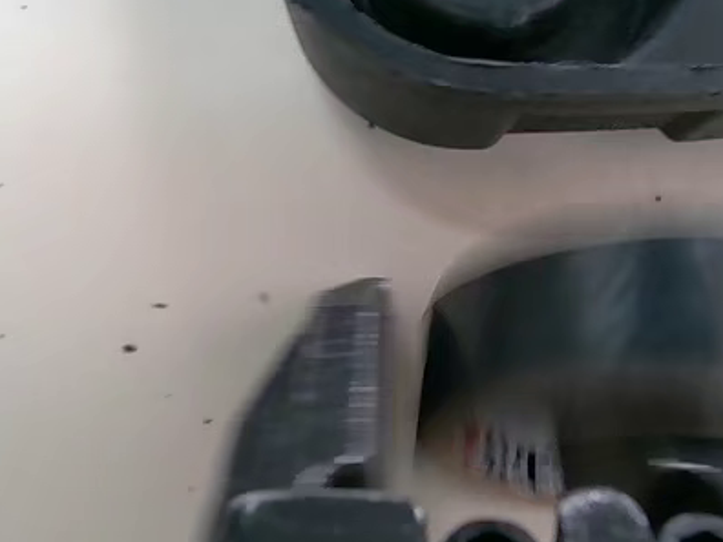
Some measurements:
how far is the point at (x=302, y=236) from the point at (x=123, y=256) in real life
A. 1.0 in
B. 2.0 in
A
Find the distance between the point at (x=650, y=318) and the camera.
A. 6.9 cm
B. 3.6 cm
A
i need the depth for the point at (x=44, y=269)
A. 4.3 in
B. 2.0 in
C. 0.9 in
A
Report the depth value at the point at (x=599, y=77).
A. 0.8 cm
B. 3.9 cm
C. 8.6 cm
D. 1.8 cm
C
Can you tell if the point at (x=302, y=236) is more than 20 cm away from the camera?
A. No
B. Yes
A
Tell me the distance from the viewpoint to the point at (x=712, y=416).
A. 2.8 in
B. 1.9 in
A
